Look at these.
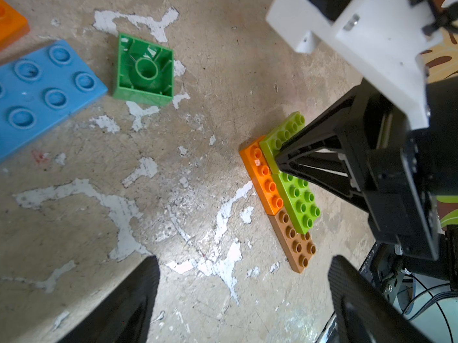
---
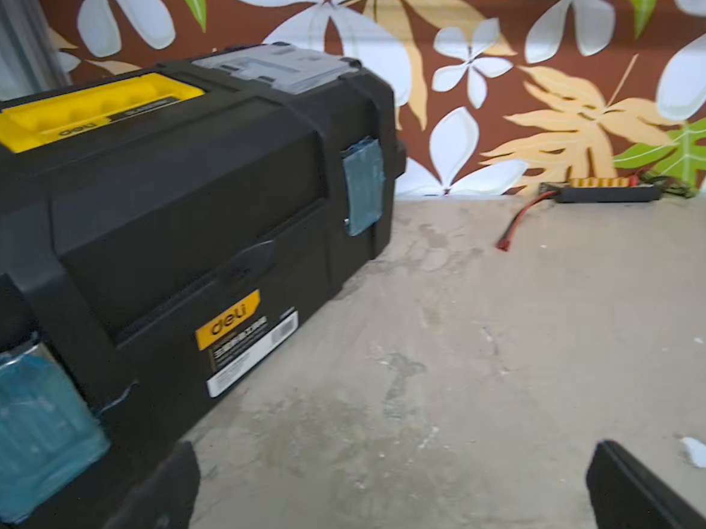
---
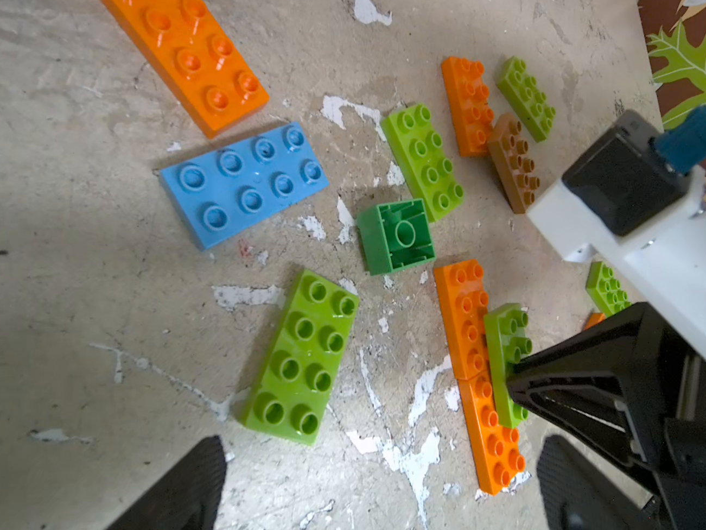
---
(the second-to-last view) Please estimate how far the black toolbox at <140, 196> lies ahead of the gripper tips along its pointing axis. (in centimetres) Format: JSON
{"answer_cm": 12.8}
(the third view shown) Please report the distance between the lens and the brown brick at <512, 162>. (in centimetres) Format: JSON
{"answer_cm": 25.6}
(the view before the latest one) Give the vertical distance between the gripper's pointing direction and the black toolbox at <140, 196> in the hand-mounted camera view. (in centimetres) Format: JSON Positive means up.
{"up_cm": 1.4}
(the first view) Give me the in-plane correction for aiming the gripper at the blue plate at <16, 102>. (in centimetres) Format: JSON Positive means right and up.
{"right_cm": -11.0, "up_cm": 5.8}
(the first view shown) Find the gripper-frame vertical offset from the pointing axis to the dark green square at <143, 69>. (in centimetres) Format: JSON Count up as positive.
{"up_cm": 6.7}
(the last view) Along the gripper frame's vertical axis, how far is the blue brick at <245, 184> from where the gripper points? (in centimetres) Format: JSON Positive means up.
{"up_cm": 4.3}
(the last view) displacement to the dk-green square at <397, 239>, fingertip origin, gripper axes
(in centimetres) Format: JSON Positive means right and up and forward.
{"right_cm": 0.6, "up_cm": 1.1, "forward_cm": 10.2}
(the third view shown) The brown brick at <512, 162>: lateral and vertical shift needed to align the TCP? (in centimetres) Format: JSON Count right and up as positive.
{"right_cm": 8.8, "up_cm": 2.4}
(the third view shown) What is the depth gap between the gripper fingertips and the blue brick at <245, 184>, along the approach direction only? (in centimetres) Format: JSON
{"answer_cm": 8.5}
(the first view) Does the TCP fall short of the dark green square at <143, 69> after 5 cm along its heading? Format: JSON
{"answer": true}
